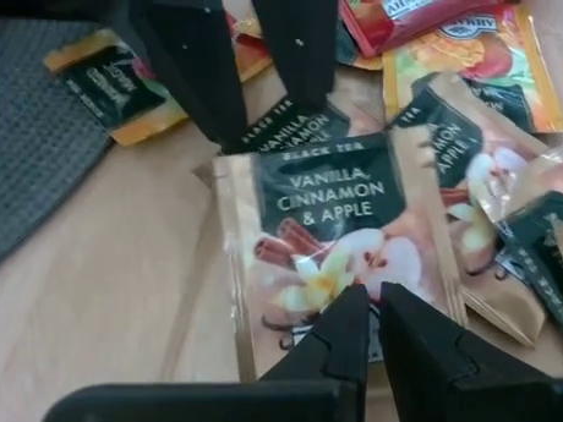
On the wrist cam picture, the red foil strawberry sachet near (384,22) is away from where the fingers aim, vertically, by 7.8 cm up.
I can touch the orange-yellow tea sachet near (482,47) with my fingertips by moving 5.0 cm to the right, 6.9 cm up and 7.7 cm forward.
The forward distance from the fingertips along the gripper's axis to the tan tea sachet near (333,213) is 1.1 cm.
